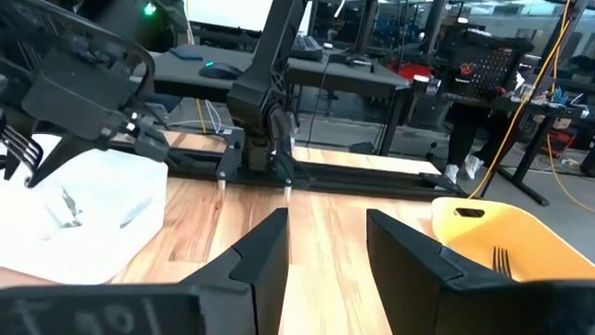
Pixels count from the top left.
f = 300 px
### Camera view: the fork at pixel x=500, y=261 left or right of the gripper?
Right, no doubt.

### What lateral correction lines the TCP up with the yellow bin at pixel x=476, y=224 (millimetres)? No need to be exact.
Just about 234 mm to the right.

### how far in front of the tool tip is the yellow bin at pixel x=476, y=224, along the approach
I need it in millimetres. No need to be exact.
274 mm forward.

### How far past the fingertips, in the pointing direction, is the fork at pixel x=500, y=261 (millimetres)? No need to be exact.
Estimated 244 mm.

